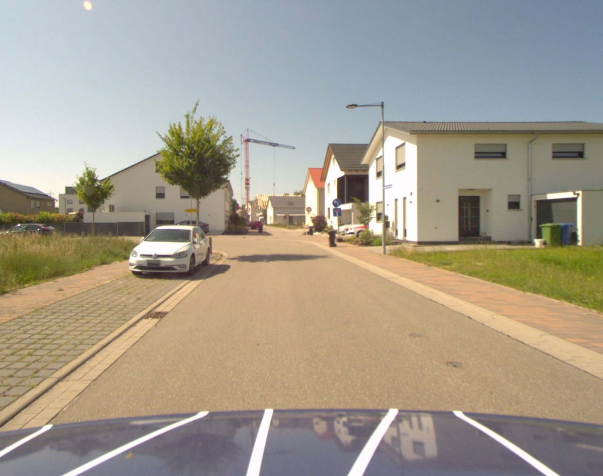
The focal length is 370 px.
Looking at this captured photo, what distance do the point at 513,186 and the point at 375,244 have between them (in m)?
7.38

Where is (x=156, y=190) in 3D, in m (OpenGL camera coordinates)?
(-15.94, 5.20, -38.76)

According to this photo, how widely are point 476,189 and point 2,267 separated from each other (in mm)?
19848

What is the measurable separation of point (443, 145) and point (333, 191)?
2228cm

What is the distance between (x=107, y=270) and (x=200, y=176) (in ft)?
18.6

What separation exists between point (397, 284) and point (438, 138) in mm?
12245

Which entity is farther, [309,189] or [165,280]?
[309,189]

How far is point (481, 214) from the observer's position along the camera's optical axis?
20.5m

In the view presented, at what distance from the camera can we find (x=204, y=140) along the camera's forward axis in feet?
49.8

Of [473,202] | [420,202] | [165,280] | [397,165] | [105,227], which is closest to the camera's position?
[165,280]

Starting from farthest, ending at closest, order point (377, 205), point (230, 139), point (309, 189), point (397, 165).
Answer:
point (309, 189) → point (377, 205) → point (397, 165) → point (230, 139)

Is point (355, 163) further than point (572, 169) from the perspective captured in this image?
Yes

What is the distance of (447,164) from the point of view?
19.3m

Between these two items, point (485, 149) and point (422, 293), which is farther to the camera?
point (485, 149)

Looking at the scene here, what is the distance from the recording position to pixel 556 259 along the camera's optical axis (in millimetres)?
13987

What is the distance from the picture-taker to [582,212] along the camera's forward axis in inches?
664

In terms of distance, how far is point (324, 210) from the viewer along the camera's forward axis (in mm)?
50631

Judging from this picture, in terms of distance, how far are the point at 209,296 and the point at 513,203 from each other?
57.3 feet

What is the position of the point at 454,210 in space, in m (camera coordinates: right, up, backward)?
(7.64, 1.43, -19.51)

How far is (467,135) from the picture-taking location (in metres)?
18.8

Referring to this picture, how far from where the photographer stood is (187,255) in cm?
1036

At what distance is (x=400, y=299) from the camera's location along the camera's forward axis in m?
7.89

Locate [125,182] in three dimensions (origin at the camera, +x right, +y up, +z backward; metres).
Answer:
(-19.20, 5.94, -38.20)
